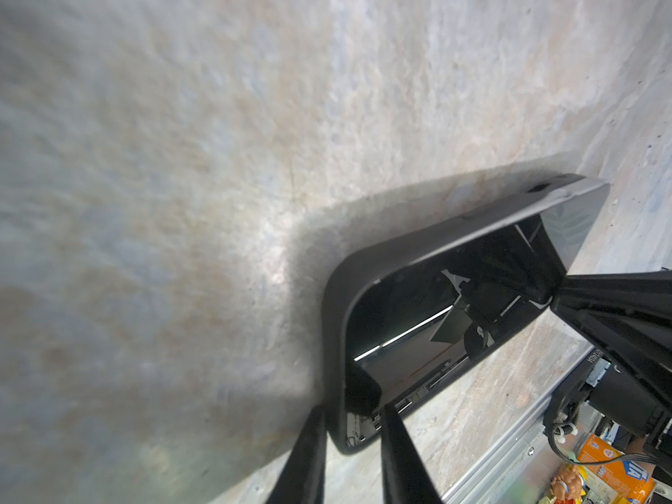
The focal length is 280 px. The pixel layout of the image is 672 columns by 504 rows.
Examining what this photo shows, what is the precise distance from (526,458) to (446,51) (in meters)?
0.420

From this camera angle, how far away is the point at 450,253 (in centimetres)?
7.9

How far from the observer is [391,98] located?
0.228ft

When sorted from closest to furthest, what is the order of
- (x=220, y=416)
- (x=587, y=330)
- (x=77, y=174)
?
1. (x=77, y=174)
2. (x=220, y=416)
3. (x=587, y=330)

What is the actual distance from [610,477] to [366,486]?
72.9 cm

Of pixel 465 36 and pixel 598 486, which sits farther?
pixel 598 486

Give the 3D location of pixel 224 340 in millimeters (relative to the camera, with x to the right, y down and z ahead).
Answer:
(-26, 20, 68)

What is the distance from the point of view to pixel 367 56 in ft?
0.207

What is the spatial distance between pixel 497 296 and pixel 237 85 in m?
0.111

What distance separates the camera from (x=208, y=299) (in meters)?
0.063

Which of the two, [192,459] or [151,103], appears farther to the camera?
[192,459]

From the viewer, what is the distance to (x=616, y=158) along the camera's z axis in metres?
0.161

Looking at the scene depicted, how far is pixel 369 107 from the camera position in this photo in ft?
0.221

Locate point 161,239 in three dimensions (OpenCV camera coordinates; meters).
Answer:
(-0.032, -0.002, 0.055)

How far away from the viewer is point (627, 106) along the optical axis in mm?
145

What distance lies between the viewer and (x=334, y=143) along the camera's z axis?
0.215 ft

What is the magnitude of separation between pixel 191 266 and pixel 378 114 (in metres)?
0.053
